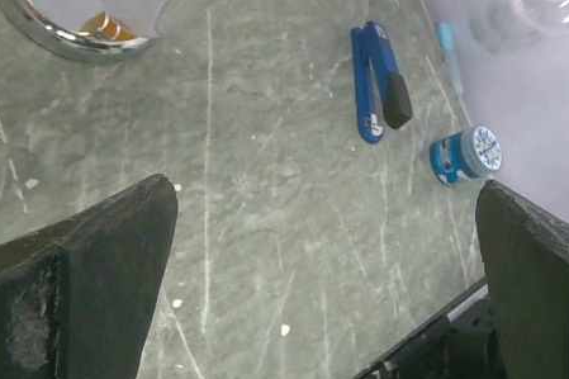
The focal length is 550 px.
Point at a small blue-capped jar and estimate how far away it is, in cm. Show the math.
Position in the image: (465, 152)
Endpoints: (432, 167), (498, 145)
Span in the image = √((498 − 432)² + (167 − 145)²) = 70 px
Physical span ≈ 8.8 cm
Distance from the camera = focal length × physical span / span in the image = 550 × 8.8 / 70 = 69.1 cm
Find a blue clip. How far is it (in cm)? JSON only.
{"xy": [373, 51], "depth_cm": 66.4}
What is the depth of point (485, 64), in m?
0.844
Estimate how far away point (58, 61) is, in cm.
43.1
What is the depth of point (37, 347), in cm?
8.3
